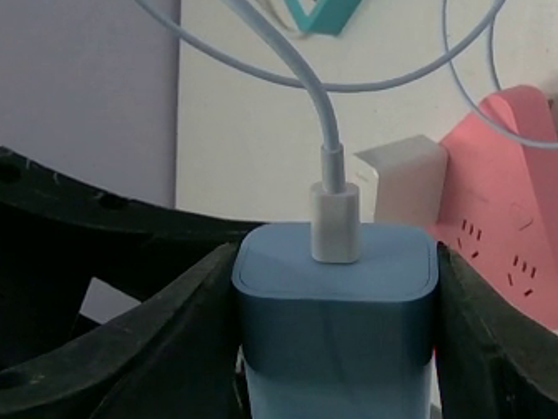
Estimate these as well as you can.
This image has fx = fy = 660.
Between the point at 205,175 and the point at 102,403, the object deeper in the scene is the point at 205,175.
The point at 553,162 and the point at 525,353 differ in depth, and the closer of them is the point at 525,353.
The estimated depth of the point at 58,14 from the camera is 701 mm.
Of the pair the point at 545,208 and the point at 37,398, the one farther out is the point at 545,208.
The 3D distance between the point at 37,398 and the point at 102,403 comes to 7 mm.
A string stretched from the point at 58,14 to the point at 545,208 would measure 557 mm.
